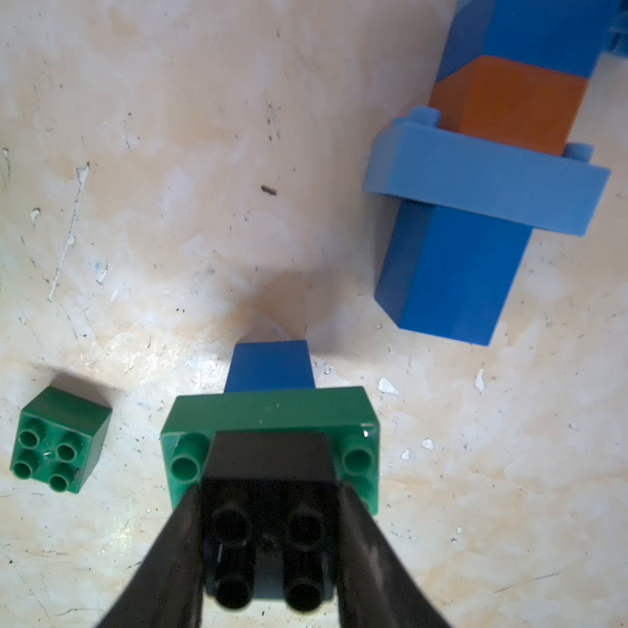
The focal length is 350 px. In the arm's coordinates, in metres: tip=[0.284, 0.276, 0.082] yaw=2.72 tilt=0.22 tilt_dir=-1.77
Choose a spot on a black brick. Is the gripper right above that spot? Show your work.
Black brick: pixel (269, 461)
Going straight down, the gripper lands at: (269, 502)
Error right in the picture ≈ 0.000 m
Error up in the picture ≈ 0.017 m
Picture right, in the arm's axes = (cos(yaw), sin(yaw)) = (cos(2.72), sin(2.72)) = (-0.912, 0.409)
Picture up, in the arm's axes = (-sin(yaw), cos(yaw)) = (-0.409, -0.912)
Move = error right × picture right + error up × picture up = 0.000 × (-0.912, 0.409) + 0.017 × (-0.409, -0.912) = (-0.007, -0.016) m
New position = tip + move = (0.284, 0.276) + (-0.007, -0.016) = (0.277, 0.260) m
Length of the move = √((-0.007)² + (-0.016)²) = 0.017 m
Lined up (within 0.02 m)? 0.017 < 0.02, so yes
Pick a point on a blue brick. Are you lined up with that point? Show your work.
Blue brick: pixel (270, 366)
Going straight down, the gripper lands at: (269, 502)
Error right in the picture ≈ -0.002 m
Error up in the picture ≈ 0.017 m
Picture right, in the arm's axes = (cos(yaw), sin(yaw)) = (cos(2.72), sin(2.72)) = (-0.912, 0.409)
Picture up, in the arm's axes = (-sin(yaw), cos(yaw)) = (-0.409, -0.912)
Move = error right × picture right + error up × picture up = -0.002 × (-0.912, 0.409) + 0.017 × (-0.409, -0.912) = (-0.005, -0.016) m
New position = tip + move = (0.284, 0.276) + (-0.005, -0.016) = (0.279, 0.260) m
Length of the move = √((-0.005)² + (-0.016)²) = 0.017 m
Lined up (within 0.02 m)? 0.017 < 0.02, so yes
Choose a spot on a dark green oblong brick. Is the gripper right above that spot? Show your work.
Dark green oblong brick: pixel (269, 416)
Going straight down, the gripper lands at: (269, 502)
Error right in the picture ≈ 0.000 m
Error up in the picture ≈ 0.017 m
Picture right, in the arm's axes = (cos(yaw), sin(yaw)) = (cos(2.72), sin(2.72)) = (-0.912, 0.409)
Picture up, in the arm's axes = (-sin(yaw), cos(yaw)) = (-0.409, -0.912)
Move = error right × picture right + error up × picture up = 0.000 × (-0.912, 0.409) + 0.017 × (-0.409, -0.912) = (-0.007, -0.016) m
New position = tip + move = (0.284, 0.276) + (-0.007, -0.016) = (0.277, 0.260) m
Length of the move = √((-0.007)² + (-0.016)²) = 0.017 m
Lined up (within 0.02 m)? 0.017 < 0.02, so yes
